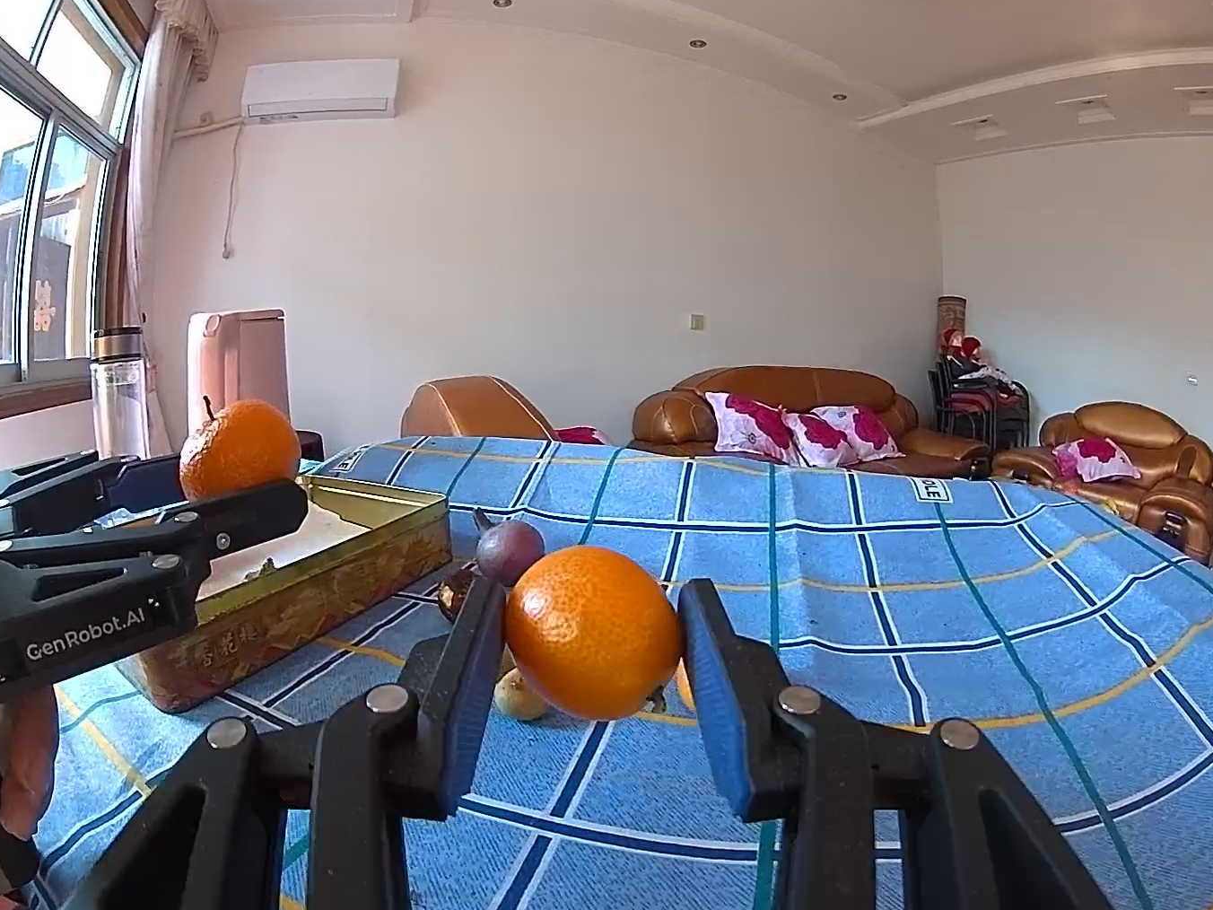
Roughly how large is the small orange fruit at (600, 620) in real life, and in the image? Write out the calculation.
True span: about 3.4 cm
Edges: (535, 691), (646, 572)
Apparent span = sqrt((646 - 535)^2 + (691 - 572)^2) = 163 px
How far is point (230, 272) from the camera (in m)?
2.151
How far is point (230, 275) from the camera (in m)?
2.153
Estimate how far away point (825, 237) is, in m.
3.310
